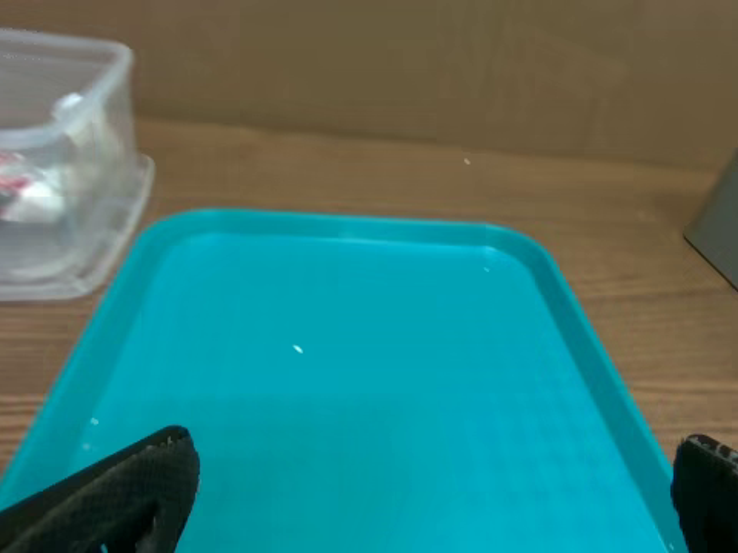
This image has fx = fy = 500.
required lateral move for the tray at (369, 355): left
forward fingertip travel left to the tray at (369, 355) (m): 0.181
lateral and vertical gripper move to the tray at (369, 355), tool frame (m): left by 0.042, then down by 0.103
